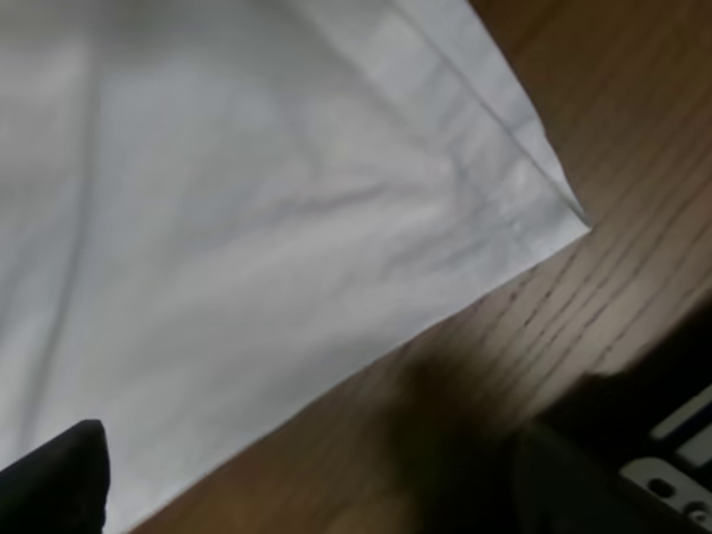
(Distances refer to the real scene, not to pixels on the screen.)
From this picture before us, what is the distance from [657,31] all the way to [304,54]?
0.108 meters

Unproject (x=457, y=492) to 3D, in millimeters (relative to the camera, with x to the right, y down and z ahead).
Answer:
(44, 99, 243)

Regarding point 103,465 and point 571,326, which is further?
point 571,326

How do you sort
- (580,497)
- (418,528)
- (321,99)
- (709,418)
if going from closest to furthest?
(580,497) < (321,99) < (709,418) < (418,528)

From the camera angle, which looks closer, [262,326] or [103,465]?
[103,465]

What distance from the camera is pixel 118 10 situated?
17.1 centimetres

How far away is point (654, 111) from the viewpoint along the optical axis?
0.181 metres

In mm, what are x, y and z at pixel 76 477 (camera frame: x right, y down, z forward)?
(-43, 32, 79)

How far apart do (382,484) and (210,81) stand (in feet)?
0.597

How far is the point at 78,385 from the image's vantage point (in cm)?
22.7

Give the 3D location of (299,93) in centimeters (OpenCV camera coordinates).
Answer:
(-1.9, -5.8, 18.0)

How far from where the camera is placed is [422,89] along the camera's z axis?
0.590 ft

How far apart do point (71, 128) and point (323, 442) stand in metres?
0.161

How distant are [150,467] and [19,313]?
3.62 inches

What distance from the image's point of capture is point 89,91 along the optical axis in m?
0.180

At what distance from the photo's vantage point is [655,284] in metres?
0.203

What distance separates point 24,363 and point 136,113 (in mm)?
123

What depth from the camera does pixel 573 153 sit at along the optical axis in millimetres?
186

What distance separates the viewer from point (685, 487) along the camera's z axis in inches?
7.98

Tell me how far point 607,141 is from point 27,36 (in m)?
0.196

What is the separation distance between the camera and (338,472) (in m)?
0.243

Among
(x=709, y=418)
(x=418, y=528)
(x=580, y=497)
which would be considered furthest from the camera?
(x=418, y=528)

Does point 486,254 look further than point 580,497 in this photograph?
Yes
